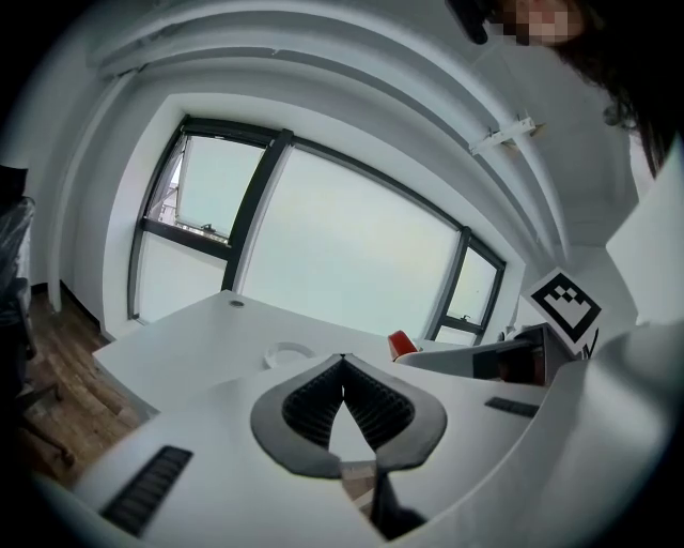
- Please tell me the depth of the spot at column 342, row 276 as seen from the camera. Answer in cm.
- 107.9 cm
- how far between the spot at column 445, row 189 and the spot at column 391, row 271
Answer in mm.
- 681 mm
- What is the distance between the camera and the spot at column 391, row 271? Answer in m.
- 1.158 m
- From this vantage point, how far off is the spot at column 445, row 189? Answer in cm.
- 89.2 cm
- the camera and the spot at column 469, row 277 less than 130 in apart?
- Yes
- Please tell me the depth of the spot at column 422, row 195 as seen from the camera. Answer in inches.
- 42.6 in
